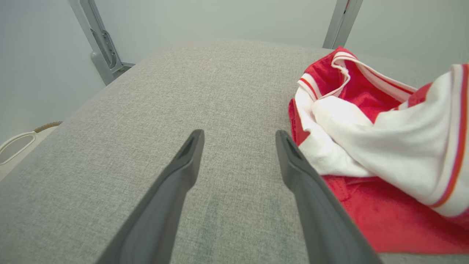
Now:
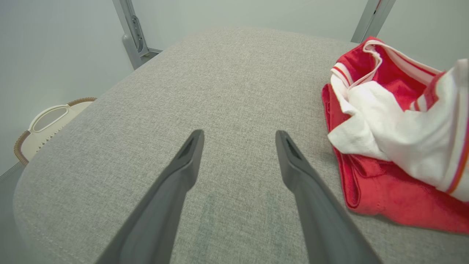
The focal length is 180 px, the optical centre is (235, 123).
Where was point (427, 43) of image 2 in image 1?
[395, 42]
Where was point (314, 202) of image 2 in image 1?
on the gripper
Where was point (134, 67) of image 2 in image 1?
[105, 84]
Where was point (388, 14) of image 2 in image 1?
[355, 16]
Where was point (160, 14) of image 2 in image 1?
[131, 27]
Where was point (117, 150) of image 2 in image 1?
[66, 194]
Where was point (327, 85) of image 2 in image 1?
[292, 100]
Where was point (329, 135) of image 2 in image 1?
hidden
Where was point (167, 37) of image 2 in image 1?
[141, 51]
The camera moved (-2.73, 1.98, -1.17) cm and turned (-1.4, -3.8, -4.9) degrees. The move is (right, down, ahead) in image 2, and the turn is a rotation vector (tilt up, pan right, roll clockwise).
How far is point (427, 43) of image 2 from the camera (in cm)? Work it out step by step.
Match in image 1: (395, 42)
Lens distortion: too large to triangulate
Estimated depth: about 54.9 cm
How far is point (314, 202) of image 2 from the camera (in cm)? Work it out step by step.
Match in image 1: it moves with the camera, so can't triangulate
Estimated depth: about 6.4 cm
